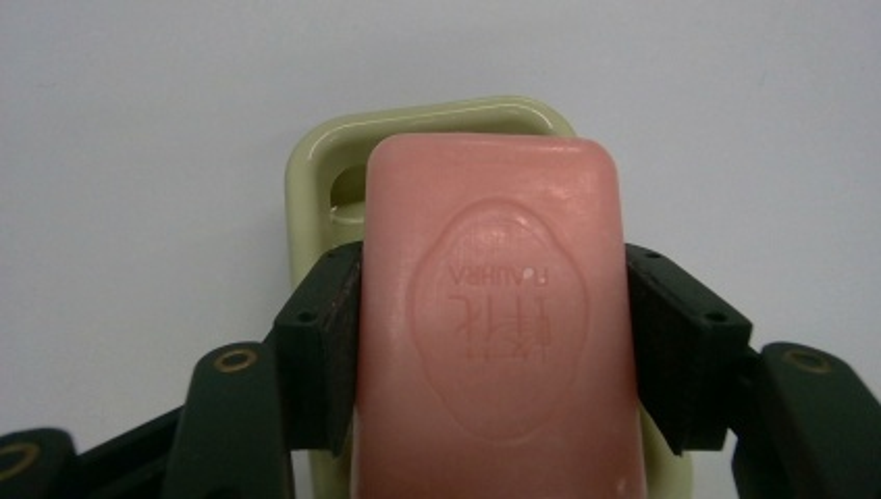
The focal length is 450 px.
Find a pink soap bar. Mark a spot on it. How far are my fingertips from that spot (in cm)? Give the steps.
Where the fingertips would meet: at (479, 279), depth: about 11.4 cm
Pink soap bar: at (497, 408), depth: about 7.5 cm
Forward = object depth - fingertip depth = 7.5 - 11.4 = -3.9 cm
Right of the fingertips: about 0.0 cm
Down from the fingertips: about 1.9 cm
Total distance = sqrt(forward^2 + right^2 + down^2) = sqrt((-3.9)^2 + 0.0^2 + 1.9^2) = 4.3 cm
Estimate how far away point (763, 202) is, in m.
0.164
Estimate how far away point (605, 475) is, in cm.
7.4
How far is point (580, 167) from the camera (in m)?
0.087
